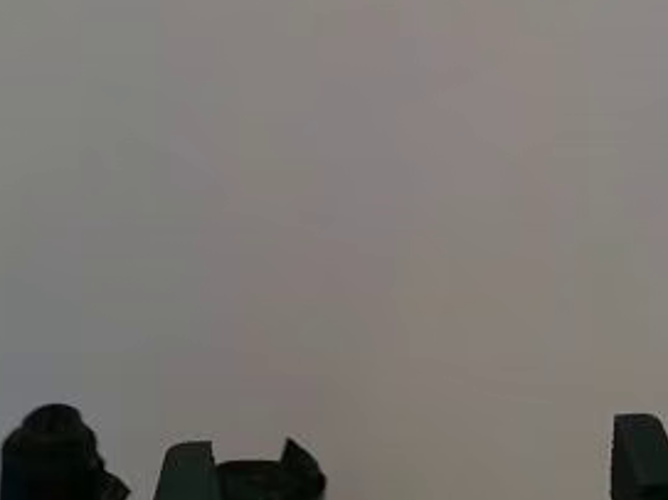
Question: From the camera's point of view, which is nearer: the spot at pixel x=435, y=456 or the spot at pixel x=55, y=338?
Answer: spot at pixel x=435, y=456

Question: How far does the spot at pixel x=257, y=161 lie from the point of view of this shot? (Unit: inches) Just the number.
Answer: 18.8

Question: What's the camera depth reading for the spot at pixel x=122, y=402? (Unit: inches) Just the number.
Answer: 21.6

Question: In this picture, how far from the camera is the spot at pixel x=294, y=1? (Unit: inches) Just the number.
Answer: 17.7

